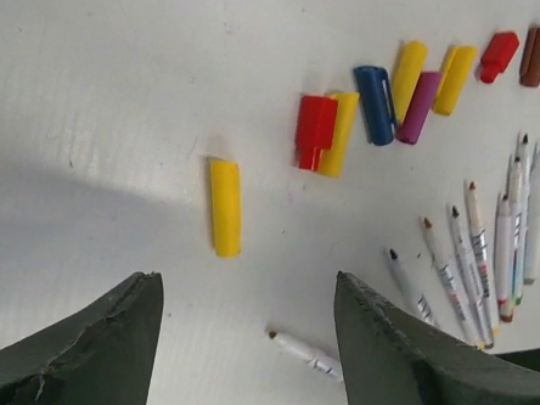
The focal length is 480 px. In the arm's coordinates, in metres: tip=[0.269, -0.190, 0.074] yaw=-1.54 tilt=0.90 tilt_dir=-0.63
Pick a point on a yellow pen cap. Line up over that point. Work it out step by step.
Yellow pen cap: pixel (460, 58)
Going straight down, the gripper lands at: (161, 245)
Offset right in the picture ≈ 0.184 m
Offset up in the picture ≈ 0.085 m
Picture right, in the arm's axes = (cos(yaw), sin(yaw)) = (cos(-1.54), sin(-1.54)) = (0.031, -1.000)
Picture up, in the arm's axes = (-sin(yaw), cos(yaw)) = (1.000, 0.031)
Move = offset right × picture right + offset up × picture up = 0.184 × (0.031, -1.000) + 0.085 × (1.000, 0.031) = (0.091, -0.181) m
Goal = tip + move = (0.269, -0.190) + (0.091, -0.181) = (0.360, -0.371) m
Length of the move = √(0.091² + (-0.181)²) = 0.203 m
Lined up before the move (within 0.02 m)? 0.203 ≥ 0.02, so no
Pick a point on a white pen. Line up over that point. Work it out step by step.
White pen: pixel (322, 363)
Going straight down, the gripper lands at: (161, 245)
Offset right in the picture ≈ 0.088 m
Offset up in the picture ≈ -0.076 m
Picture right, in the arm's axes = (cos(yaw), sin(yaw)) = (cos(-1.54), sin(-1.54)) = (0.031, -1.000)
Picture up, in the arm's axes = (-sin(yaw), cos(yaw)) = (1.000, 0.031)
Move = offset right × picture right + offset up × picture up = 0.088 × (0.031, -1.000) + (-0.076) × (1.000, 0.031) = (-0.073, -0.090) m
Goal = tip + move = (0.269, -0.190) + (-0.073, -0.090) = (0.196, -0.280) m
Length of the move = √((-0.073)² + (-0.090)²) = 0.116 m
Lined up before the move (within 0.02 m)? 0.116 ≥ 0.02, so no
